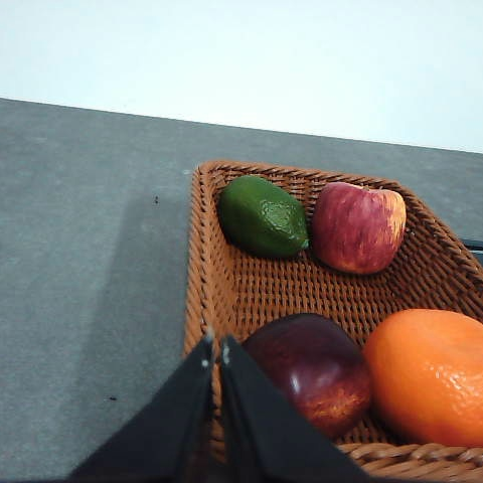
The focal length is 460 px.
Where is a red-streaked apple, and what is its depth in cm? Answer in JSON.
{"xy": [356, 221], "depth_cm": 33.8}
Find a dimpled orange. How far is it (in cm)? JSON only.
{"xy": [448, 379], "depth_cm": 21.1}
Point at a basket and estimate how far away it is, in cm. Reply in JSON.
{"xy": [240, 291], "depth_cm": 33.9}
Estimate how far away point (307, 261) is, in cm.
38.4
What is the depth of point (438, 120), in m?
0.727
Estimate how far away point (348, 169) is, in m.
0.620
